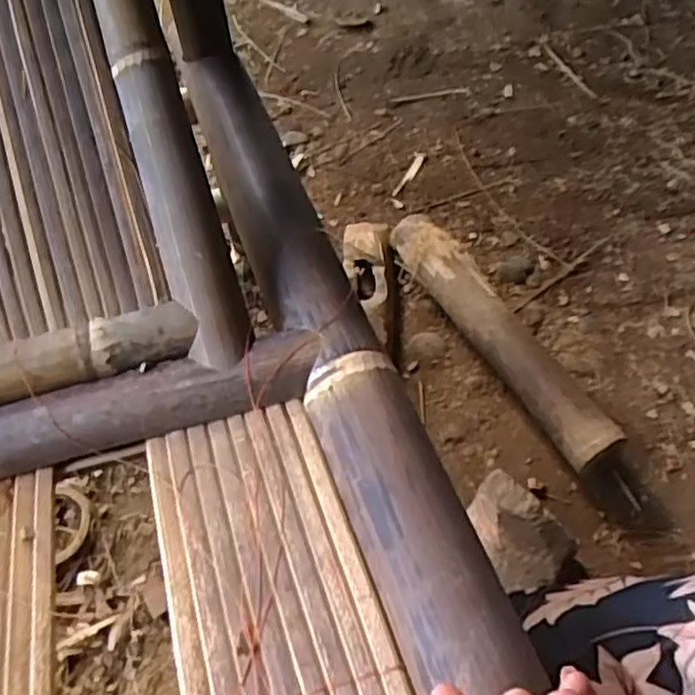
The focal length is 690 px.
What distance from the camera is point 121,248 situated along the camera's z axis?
502mm

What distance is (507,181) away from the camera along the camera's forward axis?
3.581ft

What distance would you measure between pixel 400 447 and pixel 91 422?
21.0cm

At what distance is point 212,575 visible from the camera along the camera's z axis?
0.426 metres

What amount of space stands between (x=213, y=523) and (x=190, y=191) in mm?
233

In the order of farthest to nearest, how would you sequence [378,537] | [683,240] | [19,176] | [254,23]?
[254,23]
[683,240]
[19,176]
[378,537]

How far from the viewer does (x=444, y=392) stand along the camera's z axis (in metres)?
0.871

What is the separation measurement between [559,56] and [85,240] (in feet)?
3.570

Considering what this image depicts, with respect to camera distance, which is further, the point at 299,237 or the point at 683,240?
the point at 683,240

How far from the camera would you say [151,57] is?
49.3 cm

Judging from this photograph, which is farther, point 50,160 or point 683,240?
point 683,240

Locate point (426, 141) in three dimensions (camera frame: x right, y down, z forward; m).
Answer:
(0.133, -0.353, 1.162)

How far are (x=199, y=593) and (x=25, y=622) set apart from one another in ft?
0.336

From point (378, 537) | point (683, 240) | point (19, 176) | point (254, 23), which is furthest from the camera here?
point (254, 23)

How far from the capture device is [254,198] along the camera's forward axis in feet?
1.943

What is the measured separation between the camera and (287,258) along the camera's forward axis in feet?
1.788

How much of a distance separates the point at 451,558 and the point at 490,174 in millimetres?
815

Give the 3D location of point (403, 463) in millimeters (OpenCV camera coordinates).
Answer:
(33, 70, 444)

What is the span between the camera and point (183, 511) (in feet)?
1.471

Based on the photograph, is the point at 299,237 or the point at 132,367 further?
the point at 299,237

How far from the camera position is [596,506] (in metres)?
0.786

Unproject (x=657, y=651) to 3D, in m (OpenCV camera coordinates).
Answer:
(0.184, 0.180, 0.460)

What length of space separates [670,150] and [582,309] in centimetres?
38.9
